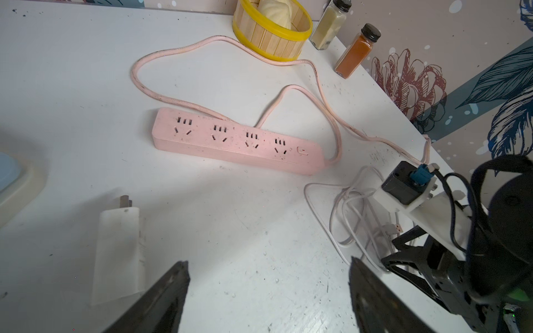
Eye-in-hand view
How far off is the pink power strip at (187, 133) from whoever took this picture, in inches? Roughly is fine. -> approx. 9 in
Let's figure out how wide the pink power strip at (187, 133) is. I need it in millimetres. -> approx. 48 mm
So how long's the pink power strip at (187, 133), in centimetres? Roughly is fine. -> approx. 23 cm
